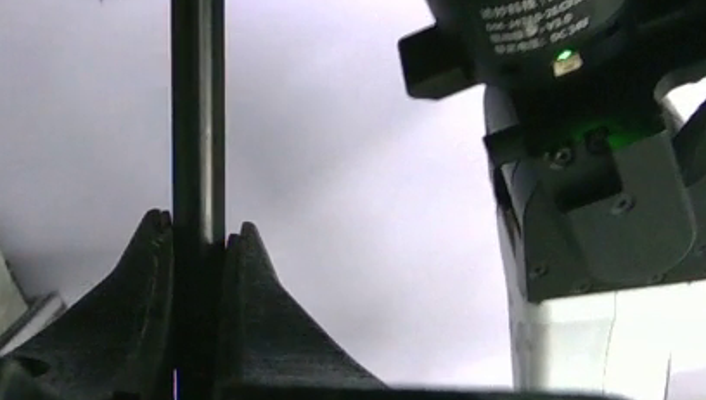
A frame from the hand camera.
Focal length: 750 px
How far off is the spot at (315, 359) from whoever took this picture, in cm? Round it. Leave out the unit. 8
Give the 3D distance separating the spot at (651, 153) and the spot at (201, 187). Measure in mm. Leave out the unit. 141
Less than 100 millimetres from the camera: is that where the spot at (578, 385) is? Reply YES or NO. NO
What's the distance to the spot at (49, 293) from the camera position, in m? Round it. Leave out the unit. 0.71
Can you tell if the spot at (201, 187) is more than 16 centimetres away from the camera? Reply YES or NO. NO
